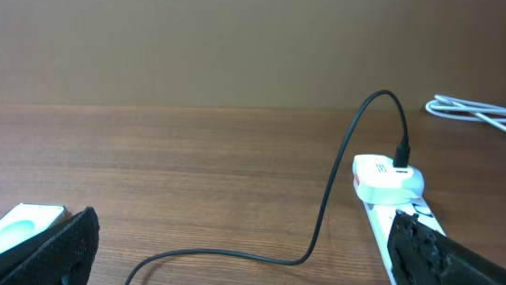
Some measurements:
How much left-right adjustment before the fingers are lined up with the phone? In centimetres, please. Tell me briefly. Laterally, the phone lies away from the gripper tips by 25.0 cm left.
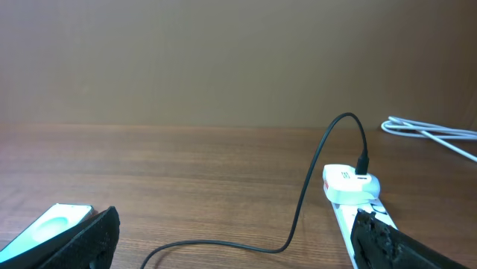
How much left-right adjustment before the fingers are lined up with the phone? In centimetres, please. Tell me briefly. Laterally, the phone lies away from the gripper tips by 25.0 cm left.
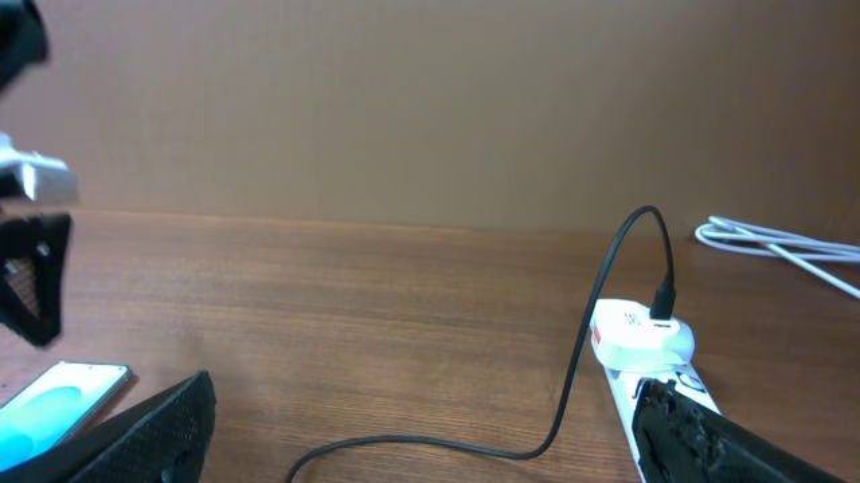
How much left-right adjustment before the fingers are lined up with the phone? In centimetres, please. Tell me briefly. Laterally, the phone lies away from the gripper tips by 27.3 cm left.
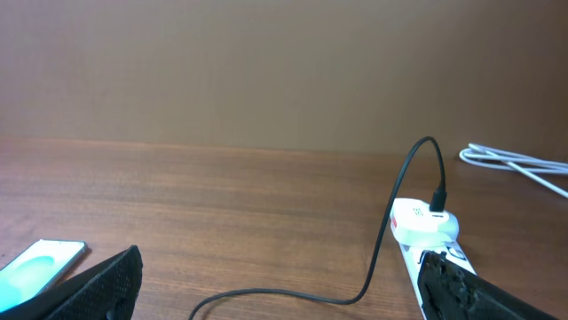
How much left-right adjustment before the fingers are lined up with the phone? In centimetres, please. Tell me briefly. Laterally, the phone lies away from the gripper tips by 27.5 cm left.
